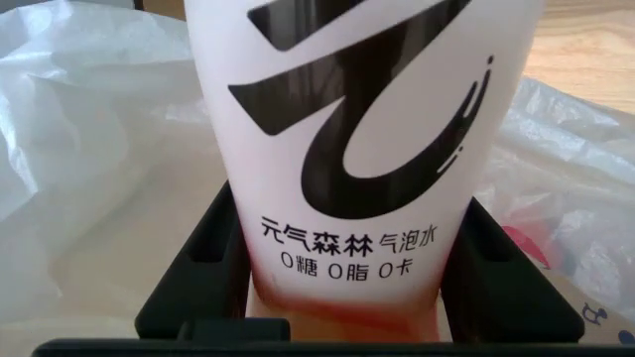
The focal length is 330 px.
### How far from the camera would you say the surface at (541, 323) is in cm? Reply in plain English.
From the lens, the surface at (541, 323) is about 6.4 centimetres away.

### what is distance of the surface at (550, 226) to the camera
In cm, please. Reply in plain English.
In camera coordinates, the surface at (550, 226) has a depth of 12.8 centimetres.

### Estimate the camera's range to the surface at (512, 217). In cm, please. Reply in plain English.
The distance between the lens and the surface at (512, 217) is 13.5 centimetres.

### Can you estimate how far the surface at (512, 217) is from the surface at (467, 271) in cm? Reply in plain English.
The direct distance between the surface at (467, 271) and the surface at (512, 217) works out to 7.1 centimetres.

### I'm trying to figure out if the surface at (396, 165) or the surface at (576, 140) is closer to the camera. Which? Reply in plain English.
Looking at the surface at (396, 165) and the surface at (576, 140), what sits nearer the lens is the surface at (396, 165).

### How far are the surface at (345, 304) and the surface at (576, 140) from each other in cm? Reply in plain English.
Between the surface at (345, 304) and the surface at (576, 140), the distance is 11.0 centimetres.

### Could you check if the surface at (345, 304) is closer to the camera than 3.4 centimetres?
No

